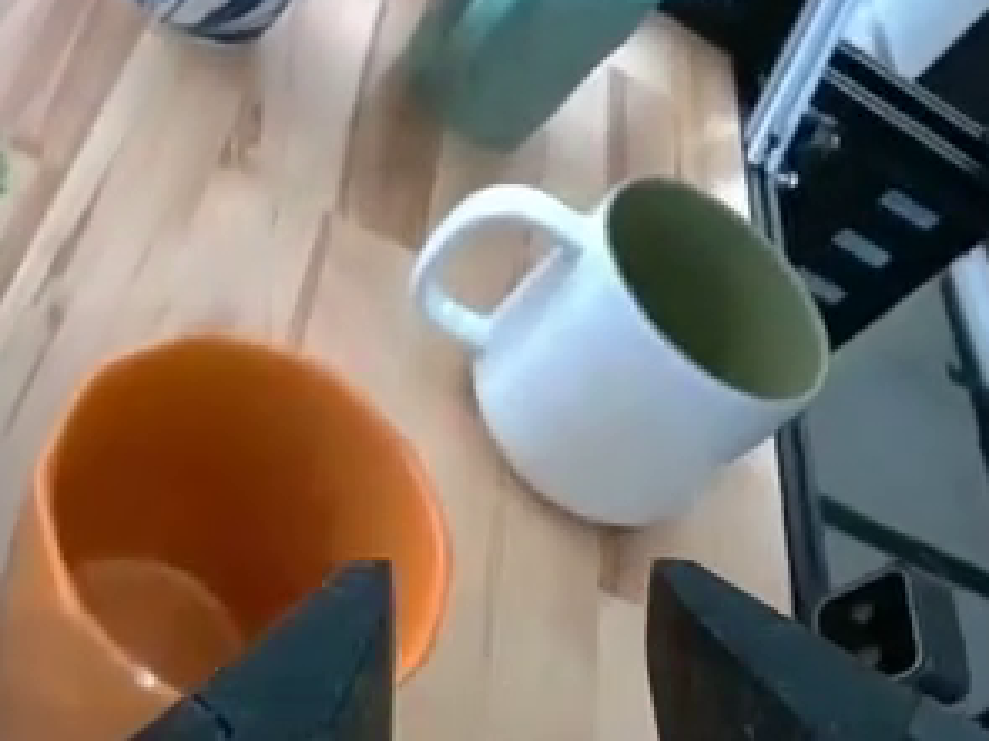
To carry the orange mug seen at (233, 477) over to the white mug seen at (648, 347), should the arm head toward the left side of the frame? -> No
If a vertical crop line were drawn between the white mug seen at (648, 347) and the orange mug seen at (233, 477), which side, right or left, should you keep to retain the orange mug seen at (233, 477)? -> Left
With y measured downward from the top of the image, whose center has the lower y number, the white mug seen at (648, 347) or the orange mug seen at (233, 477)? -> The white mug
